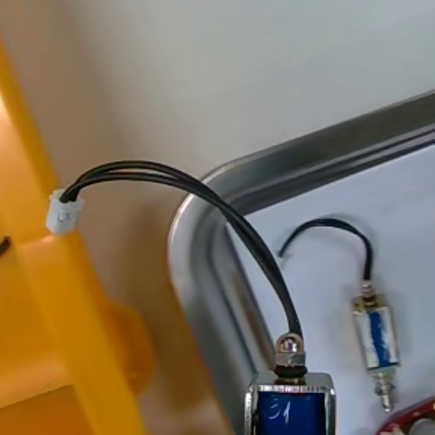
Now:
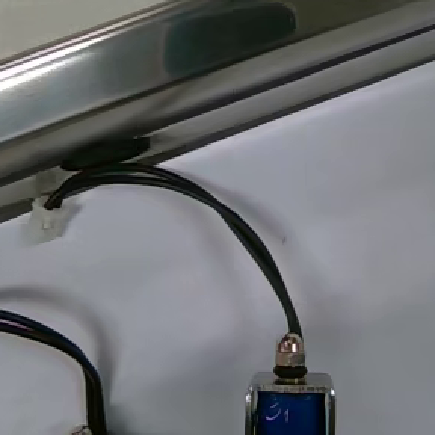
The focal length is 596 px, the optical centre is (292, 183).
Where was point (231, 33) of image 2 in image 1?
out of view
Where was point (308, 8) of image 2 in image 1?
out of view
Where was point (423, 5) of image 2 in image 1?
out of view
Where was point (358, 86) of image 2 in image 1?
out of view
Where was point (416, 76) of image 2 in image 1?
out of view
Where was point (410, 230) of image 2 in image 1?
out of view
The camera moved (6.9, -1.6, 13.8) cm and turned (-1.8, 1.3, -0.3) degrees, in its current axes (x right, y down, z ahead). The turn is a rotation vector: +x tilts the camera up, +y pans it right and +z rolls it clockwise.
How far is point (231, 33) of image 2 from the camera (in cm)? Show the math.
Same point in image 1: out of view, so can't triangulate
Depth by eye ~ 9.1 cm
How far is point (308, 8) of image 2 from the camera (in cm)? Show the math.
Same point in image 1: out of view, so can't triangulate
Depth by eye ~ 9.2 cm
